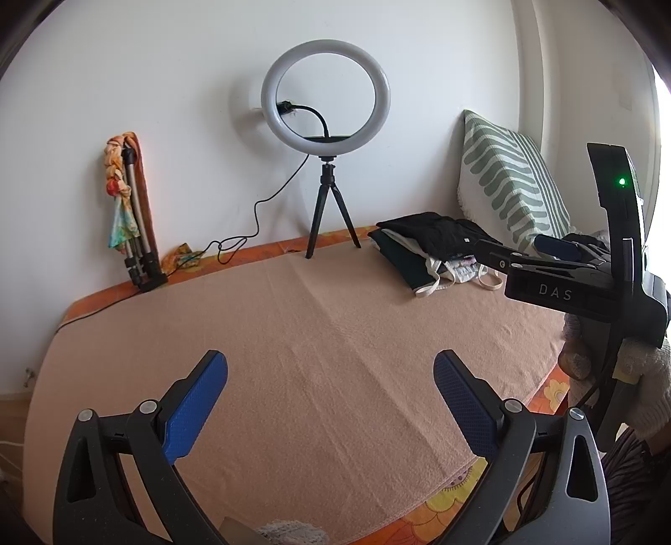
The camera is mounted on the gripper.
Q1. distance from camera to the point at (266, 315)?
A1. 42.1 centimeters.

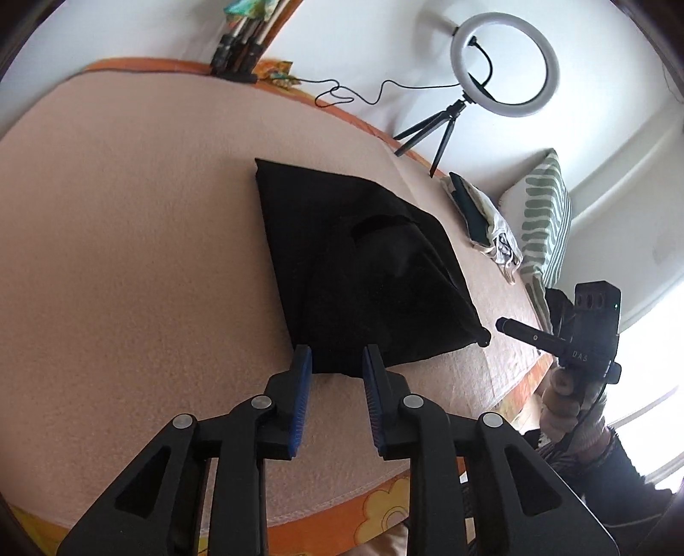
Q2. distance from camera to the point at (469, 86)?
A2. 39.2 centimeters.

